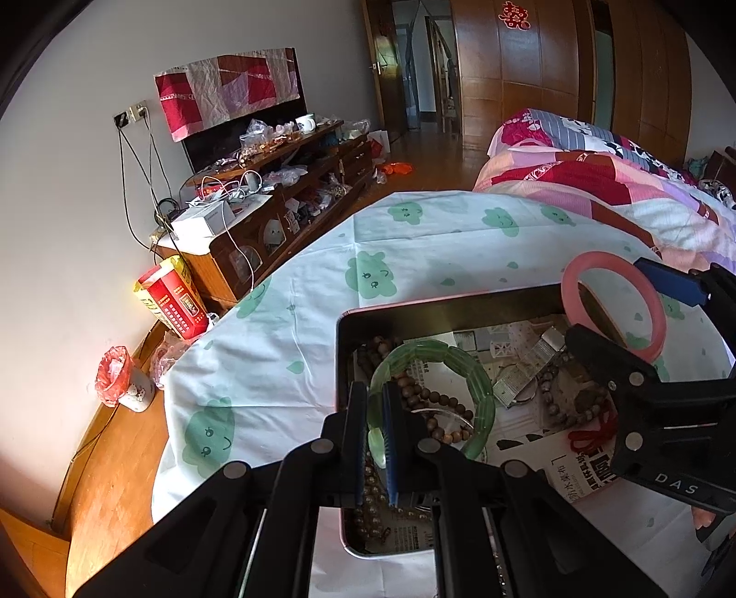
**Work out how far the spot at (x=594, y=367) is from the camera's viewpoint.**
0.3 feet.

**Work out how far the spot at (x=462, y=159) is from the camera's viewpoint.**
7.8 feet.

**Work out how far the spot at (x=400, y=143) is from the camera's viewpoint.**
9.4 feet.

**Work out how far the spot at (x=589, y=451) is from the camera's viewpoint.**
0.4 feet.

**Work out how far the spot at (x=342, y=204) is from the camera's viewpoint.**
5.3 feet.

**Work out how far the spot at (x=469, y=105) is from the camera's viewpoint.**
7.0 feet.

